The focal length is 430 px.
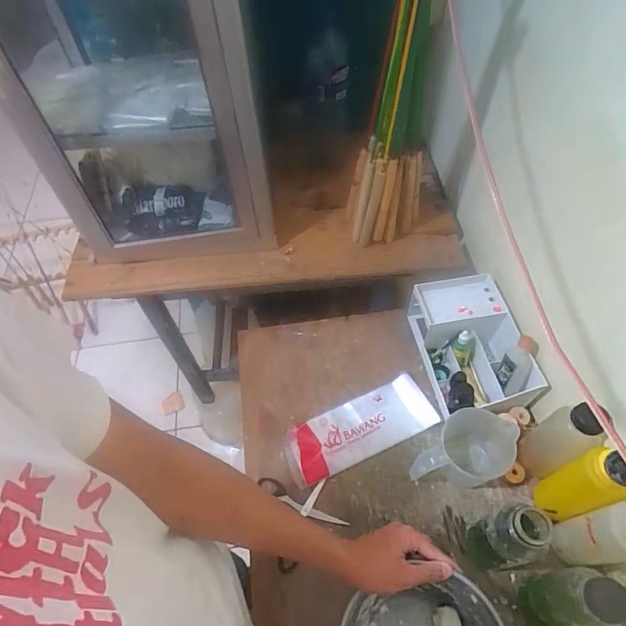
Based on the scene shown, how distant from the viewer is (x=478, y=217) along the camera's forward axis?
0.927 meters

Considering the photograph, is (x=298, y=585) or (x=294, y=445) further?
(x=294, y=445)

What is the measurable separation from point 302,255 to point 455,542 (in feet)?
1.826

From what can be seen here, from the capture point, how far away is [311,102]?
905 mm

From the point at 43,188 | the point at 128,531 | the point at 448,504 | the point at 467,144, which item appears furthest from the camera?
the point at 43,188

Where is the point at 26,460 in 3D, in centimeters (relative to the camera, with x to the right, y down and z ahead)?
(-15.5, 8.0, 23.5)

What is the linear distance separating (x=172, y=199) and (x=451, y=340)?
0.570 m

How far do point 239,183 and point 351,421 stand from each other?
45.9cm

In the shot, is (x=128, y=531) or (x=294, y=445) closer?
(x=128, y=531)

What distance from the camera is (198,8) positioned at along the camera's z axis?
0.530 meters

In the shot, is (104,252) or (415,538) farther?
(104,252)

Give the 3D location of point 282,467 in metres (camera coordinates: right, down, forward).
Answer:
(-0.050, 0.252, 0.703)

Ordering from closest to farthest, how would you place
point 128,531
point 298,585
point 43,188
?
point 128,531
point 298,585
point 43,188

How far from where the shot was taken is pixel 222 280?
83.5 cm

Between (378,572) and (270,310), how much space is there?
86.2 cm

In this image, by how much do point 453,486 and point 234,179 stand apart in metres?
0.630

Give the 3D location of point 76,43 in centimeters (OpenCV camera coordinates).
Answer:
(-44.4, -50.7, 81.3)

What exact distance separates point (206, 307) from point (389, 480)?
105.3 cm

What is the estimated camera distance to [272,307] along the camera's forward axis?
1275 mm

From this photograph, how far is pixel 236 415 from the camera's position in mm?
1335

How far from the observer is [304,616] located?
593 mm

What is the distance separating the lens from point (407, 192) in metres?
0.806

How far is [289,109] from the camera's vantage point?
3.073ft
